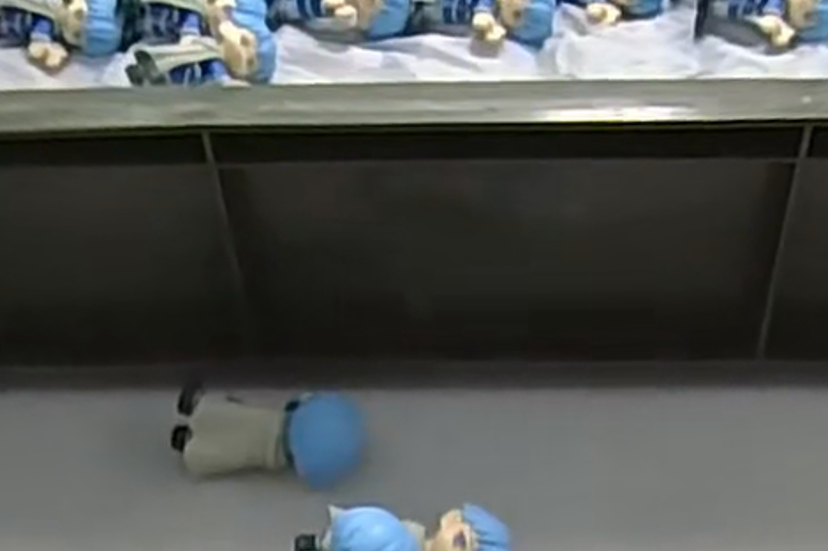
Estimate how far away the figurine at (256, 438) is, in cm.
41.2
